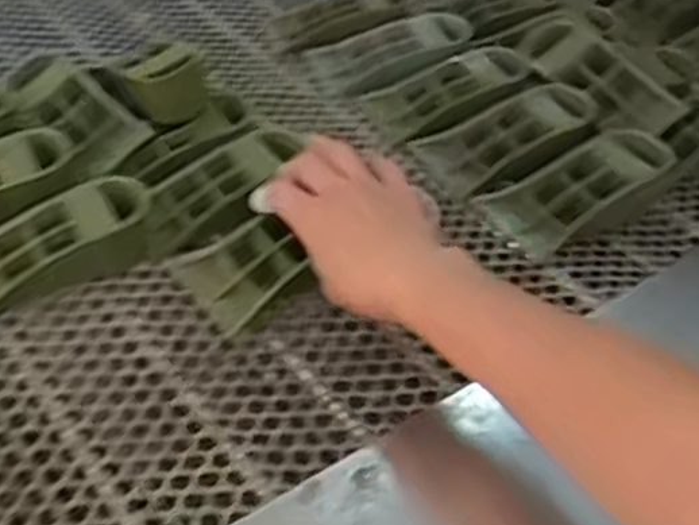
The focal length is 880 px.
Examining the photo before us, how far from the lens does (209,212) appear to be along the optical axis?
58.9 cm

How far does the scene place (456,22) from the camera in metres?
0.77

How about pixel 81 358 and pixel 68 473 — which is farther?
pixel 81 358

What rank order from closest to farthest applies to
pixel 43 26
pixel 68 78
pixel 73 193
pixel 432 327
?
pixel 432 327 → pixel 73 193 → pixel 68 78 → pixel 43 26

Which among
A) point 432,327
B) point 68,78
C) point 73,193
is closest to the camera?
point 432,327

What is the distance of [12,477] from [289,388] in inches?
6.03

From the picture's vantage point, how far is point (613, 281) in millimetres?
586

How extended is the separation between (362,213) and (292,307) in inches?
3.94

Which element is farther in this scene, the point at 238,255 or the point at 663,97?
the point at 663,97

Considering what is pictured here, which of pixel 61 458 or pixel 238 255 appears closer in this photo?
pixel 61 458

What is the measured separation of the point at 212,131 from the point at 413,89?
0.614 feet

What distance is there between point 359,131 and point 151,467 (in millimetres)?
363

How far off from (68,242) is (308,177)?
0.16 m

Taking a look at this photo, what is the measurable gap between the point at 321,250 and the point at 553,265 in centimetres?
19.3

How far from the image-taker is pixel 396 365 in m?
0.54

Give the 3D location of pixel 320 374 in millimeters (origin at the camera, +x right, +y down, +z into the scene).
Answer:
(-17, 67, 525)

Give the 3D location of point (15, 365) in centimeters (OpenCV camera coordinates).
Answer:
(-19.3, 5.9, 51.4)

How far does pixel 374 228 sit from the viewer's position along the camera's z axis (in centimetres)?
48.1

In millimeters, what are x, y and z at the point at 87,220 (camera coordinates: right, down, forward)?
(-168, -27, 564)

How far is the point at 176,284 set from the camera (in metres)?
0.58

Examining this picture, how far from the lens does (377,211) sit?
0.49 metres

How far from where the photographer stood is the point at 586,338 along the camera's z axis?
0.39m

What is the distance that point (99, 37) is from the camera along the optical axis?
816 millimetres
